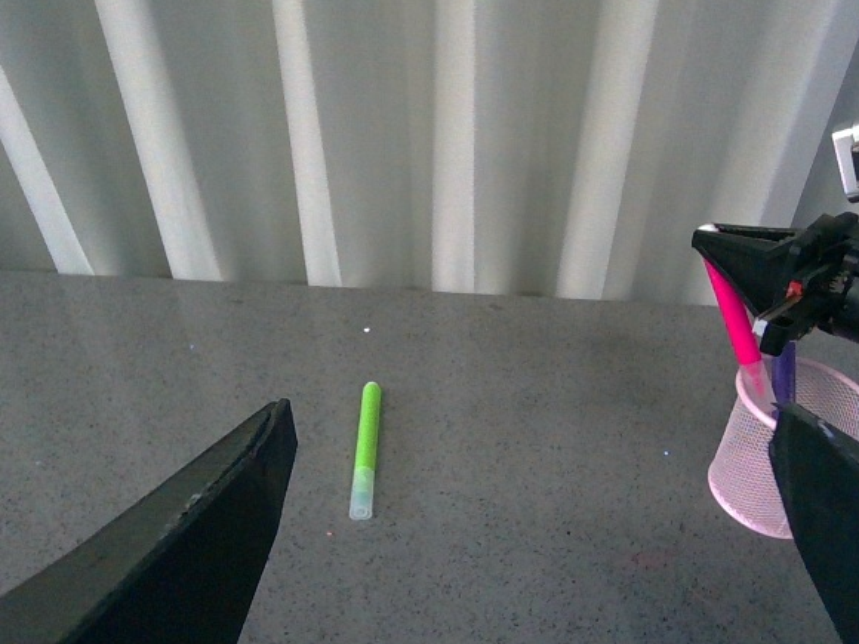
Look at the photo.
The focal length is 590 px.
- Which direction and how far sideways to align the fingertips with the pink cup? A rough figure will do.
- 18 cm to the right.
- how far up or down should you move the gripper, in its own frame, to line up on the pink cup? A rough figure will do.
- 23 cm down.
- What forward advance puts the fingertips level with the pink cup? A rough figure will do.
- Around 21 cm.
